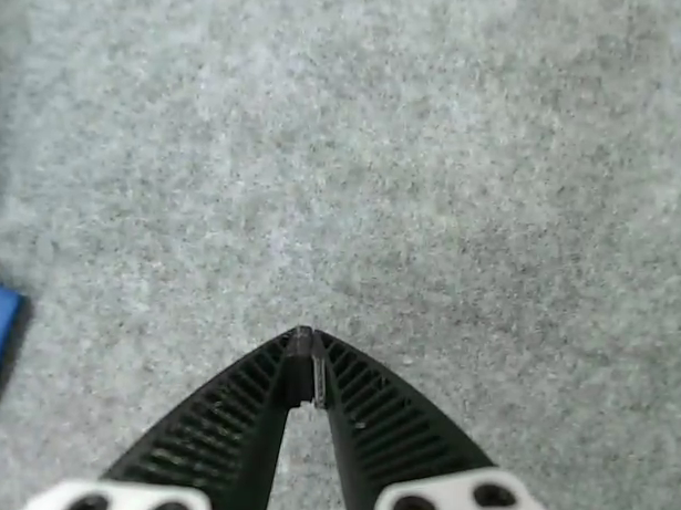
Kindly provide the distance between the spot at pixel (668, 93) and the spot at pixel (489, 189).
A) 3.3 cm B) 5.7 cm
B
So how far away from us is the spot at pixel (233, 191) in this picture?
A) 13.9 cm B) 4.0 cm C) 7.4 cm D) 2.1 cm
A
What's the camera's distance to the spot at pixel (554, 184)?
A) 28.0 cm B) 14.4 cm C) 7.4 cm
B
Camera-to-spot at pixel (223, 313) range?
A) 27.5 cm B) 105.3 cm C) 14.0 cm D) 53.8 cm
C
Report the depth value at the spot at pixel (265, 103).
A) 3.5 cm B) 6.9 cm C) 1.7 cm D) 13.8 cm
D
